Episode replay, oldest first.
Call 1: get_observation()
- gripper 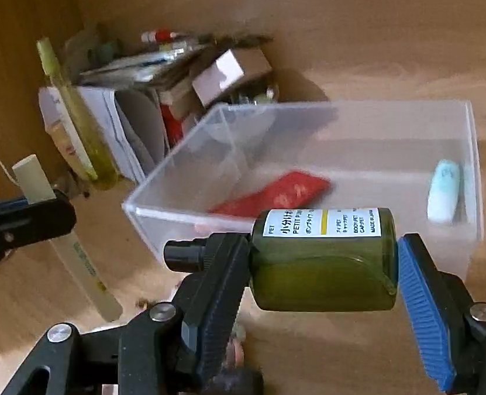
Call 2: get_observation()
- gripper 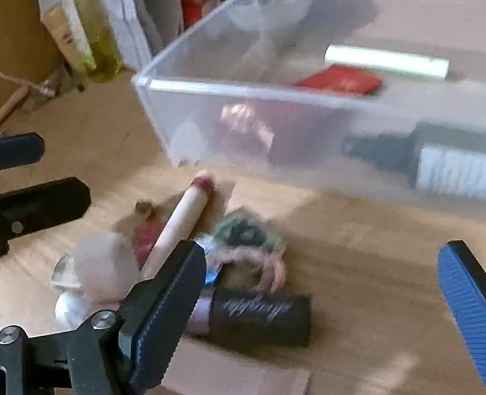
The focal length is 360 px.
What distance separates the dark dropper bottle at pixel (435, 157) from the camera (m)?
0.156 metres
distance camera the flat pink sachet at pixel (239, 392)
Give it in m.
0.151 metres
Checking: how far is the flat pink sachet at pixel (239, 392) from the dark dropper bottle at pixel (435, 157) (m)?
0.146 metres
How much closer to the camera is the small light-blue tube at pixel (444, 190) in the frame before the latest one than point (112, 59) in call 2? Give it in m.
0.131 metres
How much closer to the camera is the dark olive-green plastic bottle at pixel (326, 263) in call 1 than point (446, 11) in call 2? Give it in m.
0.100 metres
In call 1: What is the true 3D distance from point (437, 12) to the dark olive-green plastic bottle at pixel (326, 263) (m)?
0.324 metres
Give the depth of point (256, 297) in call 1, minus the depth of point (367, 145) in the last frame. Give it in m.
-0.038 metres
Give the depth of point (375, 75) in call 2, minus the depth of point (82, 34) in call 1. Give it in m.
-0.224 metres
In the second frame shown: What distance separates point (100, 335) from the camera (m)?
0.075 metres
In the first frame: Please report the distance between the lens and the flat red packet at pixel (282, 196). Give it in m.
0.339 metres
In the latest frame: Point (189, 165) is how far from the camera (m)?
0.267 metres
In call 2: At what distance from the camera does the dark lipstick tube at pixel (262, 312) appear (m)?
0.152 metres
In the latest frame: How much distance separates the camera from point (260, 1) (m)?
0.294 metres
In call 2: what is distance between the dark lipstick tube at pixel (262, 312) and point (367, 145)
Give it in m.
0.095 metres
